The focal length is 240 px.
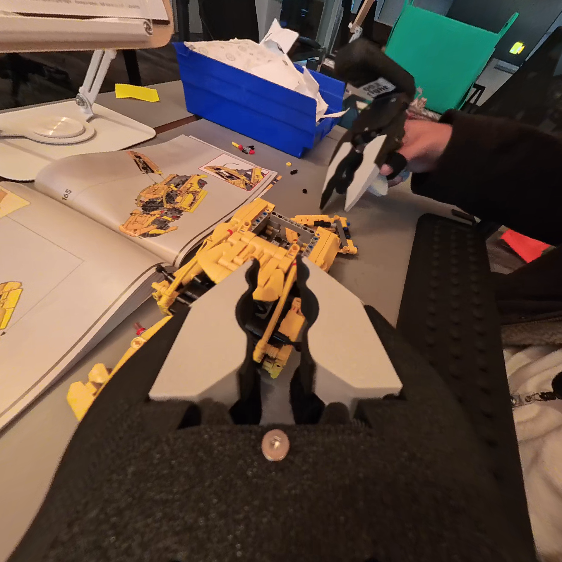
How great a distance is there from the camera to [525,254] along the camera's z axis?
1.56 meters

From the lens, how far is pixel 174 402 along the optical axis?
6.1 cm

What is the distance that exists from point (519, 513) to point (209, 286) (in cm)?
26.0

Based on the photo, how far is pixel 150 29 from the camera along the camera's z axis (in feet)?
0.97

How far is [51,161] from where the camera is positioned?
0.30 meters

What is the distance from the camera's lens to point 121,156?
323mm

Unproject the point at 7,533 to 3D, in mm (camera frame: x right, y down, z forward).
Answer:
(-143, 132, 123)

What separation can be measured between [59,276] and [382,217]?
42.5 centimetres

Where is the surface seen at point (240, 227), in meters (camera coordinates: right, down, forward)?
(-0.037, -0.048, 0.213)

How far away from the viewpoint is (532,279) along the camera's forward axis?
283 mm

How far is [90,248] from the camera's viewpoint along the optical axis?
213mm

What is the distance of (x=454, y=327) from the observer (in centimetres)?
24.6

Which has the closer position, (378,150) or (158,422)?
(158,422)

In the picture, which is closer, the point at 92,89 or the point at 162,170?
the point at 162,170

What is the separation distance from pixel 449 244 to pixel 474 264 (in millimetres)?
44

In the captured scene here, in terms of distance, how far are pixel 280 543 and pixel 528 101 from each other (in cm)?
145.3
